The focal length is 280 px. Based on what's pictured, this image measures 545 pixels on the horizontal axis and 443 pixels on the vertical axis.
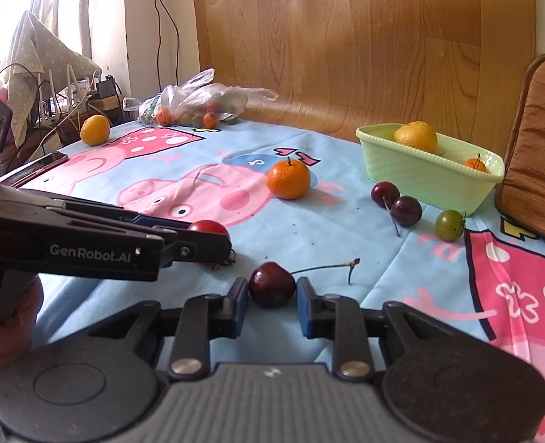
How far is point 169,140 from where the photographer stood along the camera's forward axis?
0.453 meters

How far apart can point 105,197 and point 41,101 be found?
0.634 meters

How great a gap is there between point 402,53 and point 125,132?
55.8 cm

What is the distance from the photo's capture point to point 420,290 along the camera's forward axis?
6.44 inches

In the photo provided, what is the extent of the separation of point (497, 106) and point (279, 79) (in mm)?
431

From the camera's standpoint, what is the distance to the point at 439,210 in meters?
0.251

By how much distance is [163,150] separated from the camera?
1.354 ft

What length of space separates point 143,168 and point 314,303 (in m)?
0.325

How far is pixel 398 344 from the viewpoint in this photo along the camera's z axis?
6.6 centimetres

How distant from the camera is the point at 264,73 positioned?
1.875ft

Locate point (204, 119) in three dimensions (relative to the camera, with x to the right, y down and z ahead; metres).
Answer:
(-0.133, -0.199, 0.521)

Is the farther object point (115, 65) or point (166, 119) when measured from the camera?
point (115, 65)

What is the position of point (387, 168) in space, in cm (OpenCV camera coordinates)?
(12.2, -5.6, 28.3)

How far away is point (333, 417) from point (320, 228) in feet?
0.629

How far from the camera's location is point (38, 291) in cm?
11.5

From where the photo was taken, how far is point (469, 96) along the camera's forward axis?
326mm

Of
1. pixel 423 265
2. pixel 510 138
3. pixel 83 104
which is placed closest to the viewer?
pixel 423 265

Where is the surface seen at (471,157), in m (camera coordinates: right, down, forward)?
(0.282, -0.090, 0.324)

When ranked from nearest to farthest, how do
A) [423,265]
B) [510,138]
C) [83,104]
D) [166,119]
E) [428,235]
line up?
[423,265] → [428,235] → [510,138] → [166,119] → [83,104]

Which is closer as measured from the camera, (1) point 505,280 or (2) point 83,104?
(1) point 505,280

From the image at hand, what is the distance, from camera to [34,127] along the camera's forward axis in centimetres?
56.2

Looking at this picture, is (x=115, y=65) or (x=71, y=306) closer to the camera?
(x=71, y=306)

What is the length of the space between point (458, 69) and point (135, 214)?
0.455 m
